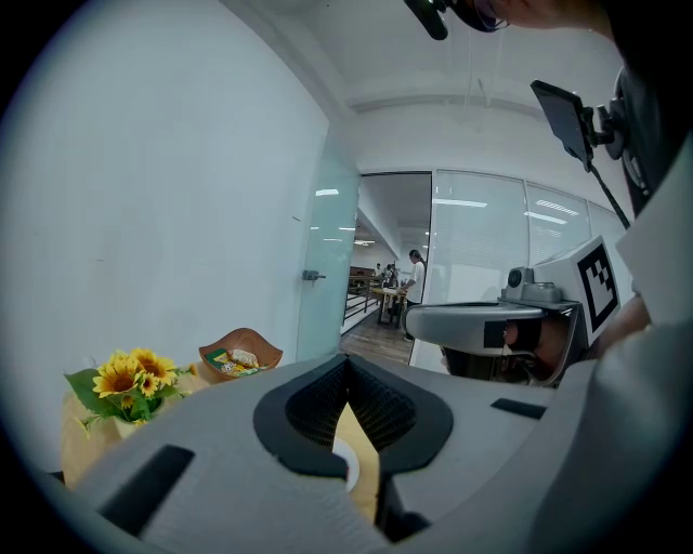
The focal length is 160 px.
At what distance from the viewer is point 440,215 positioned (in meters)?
1.557

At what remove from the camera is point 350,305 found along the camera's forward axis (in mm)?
3418

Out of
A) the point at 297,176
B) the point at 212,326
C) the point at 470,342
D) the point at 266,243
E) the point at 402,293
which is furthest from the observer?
the point at 402,293

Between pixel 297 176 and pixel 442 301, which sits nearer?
pixel 297 176

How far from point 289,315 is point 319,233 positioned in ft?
2.339

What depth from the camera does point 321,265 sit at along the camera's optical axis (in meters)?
1.400

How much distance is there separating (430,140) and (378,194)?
107.8 cm

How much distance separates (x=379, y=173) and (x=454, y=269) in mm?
1428

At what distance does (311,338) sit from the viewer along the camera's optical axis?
134.8 centimetres

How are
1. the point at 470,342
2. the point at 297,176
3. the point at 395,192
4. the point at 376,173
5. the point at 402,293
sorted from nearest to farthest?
1. the point at 470,342
2. the point at 297,176
3. the point at 376,173
4. the point at 395,192
5. the point at 402,293

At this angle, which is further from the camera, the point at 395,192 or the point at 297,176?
the point at 395,192

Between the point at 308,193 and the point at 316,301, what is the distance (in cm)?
89.7

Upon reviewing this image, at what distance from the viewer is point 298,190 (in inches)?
42.91

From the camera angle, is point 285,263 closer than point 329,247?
Yes

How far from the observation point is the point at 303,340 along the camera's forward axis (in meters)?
1.248

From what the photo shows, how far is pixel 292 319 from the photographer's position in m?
1.227

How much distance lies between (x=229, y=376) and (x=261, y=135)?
1146 mm

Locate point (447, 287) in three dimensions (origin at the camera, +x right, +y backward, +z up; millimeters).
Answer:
(1040, -1526, -127)

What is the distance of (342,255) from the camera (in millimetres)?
1758

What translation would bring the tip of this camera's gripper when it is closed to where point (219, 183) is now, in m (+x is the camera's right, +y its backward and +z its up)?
(-0.608, -0.484, 0.486)

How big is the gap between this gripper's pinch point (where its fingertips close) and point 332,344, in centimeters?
183.6

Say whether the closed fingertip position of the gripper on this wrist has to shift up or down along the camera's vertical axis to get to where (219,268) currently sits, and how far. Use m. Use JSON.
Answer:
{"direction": "up", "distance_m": 0.083}

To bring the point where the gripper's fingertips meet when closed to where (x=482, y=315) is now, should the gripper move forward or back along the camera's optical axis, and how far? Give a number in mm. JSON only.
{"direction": "back", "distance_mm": 18}

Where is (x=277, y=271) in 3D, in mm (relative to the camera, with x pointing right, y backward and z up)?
(-460, -1041, 27)

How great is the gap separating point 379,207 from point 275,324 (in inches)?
101.50

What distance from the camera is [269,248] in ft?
3.120

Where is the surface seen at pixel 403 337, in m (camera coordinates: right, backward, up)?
(1.038, -2.801, -1.142)
